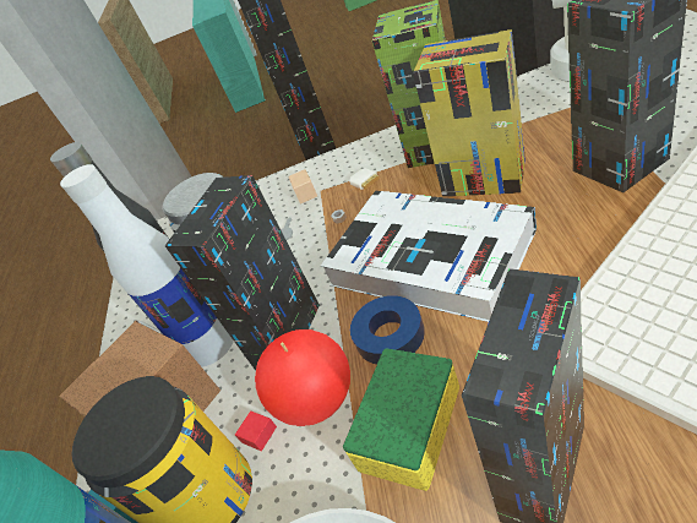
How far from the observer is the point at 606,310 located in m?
0.452

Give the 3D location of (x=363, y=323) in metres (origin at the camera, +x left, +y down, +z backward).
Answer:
(-0.014, 0.060, -0.522)

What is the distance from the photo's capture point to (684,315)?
429 millimetres

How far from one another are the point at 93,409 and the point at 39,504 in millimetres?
125

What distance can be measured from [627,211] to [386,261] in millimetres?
251

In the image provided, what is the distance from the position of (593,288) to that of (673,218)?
0.112 metres

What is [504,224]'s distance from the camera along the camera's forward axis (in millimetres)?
540

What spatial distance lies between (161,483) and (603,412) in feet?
1.067

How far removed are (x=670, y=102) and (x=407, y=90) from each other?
0.908 feet

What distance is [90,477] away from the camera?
14.03 inches

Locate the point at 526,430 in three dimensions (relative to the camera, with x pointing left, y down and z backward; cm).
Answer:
(-8.8, 8.3, -26.6)

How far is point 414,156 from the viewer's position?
0.704m

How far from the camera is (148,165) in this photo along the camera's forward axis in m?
1.804

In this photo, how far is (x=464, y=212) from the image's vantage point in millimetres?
572

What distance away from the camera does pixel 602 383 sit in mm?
418

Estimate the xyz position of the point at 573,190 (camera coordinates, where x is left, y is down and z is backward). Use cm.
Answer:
(-24.9, -7.9, -59.2)

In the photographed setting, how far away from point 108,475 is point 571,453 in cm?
30.3

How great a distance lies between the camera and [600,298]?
46.2 cm
